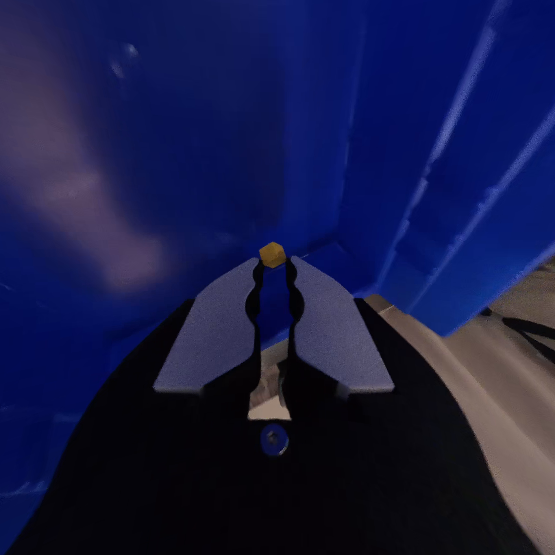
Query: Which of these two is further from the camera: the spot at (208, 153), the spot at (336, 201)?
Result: Of the pair the spot at (208, 153) and the spot at (336, 201), the one farther out is the spot at (336, 201).
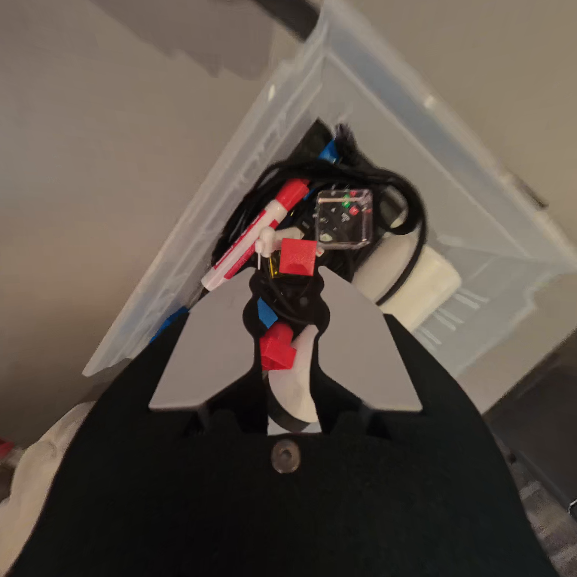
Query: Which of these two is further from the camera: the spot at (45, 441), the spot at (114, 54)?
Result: Of the pair the spot at (45, 441) and the spot at (114, 54), the one farther out is the spot at (45, 441).
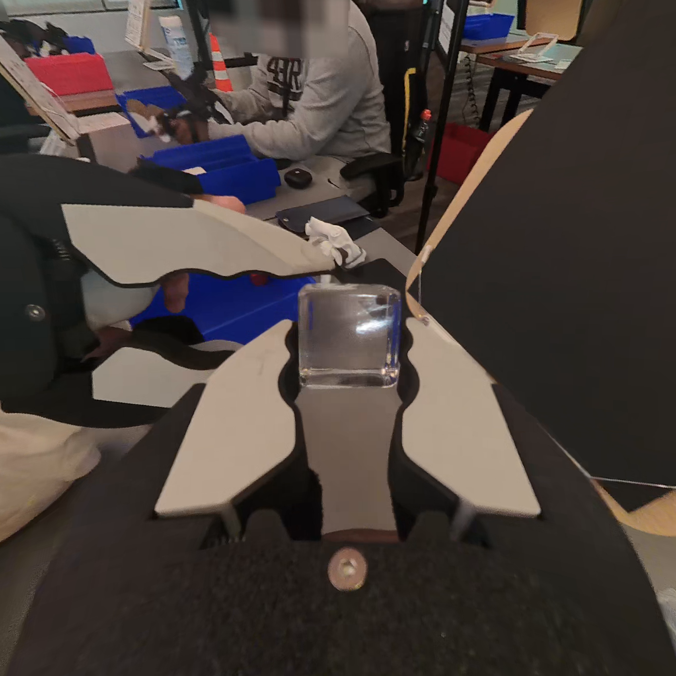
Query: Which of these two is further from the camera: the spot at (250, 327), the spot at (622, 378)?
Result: Of the pair the spot at (250, 327) and the spot at (622, 378), the one farther out is the spot at (250, 327).
